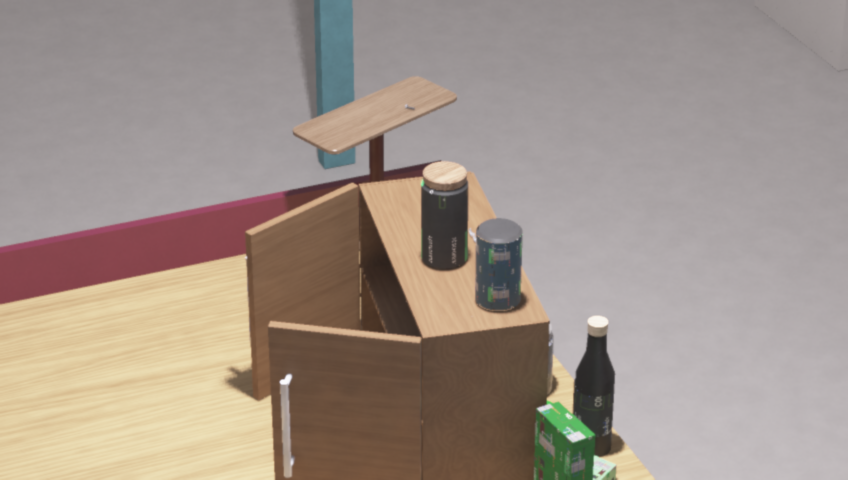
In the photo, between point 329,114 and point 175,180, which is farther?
point 175,180

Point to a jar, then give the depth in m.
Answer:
(444, 215), 3.123 m

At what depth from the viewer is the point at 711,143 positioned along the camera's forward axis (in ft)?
18.691

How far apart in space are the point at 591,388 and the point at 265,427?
52.2 centimetres

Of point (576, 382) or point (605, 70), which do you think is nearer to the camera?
point (576, 382)

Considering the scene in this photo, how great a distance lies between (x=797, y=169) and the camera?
5576mm

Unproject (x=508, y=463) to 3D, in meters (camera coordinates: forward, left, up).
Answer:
(3.171, -0.125, -0.330)

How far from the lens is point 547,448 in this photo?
10.192 ft

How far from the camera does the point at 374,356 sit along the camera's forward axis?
303.9 cm

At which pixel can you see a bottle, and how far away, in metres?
(596,386), 3.227 metres

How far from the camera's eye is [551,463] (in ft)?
10.196

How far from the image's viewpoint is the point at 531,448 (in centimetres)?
316.7

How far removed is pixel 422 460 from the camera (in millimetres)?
3137

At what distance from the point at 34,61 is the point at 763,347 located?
237.3 cm

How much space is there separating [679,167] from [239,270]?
2.087 m

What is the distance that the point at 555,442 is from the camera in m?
3.080

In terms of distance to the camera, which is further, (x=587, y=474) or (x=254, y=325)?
(x=254, y=325)

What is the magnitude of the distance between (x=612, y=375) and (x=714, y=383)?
5.109 ft

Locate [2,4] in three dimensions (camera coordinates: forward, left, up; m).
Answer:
(6.441, 1.263, 0.706)
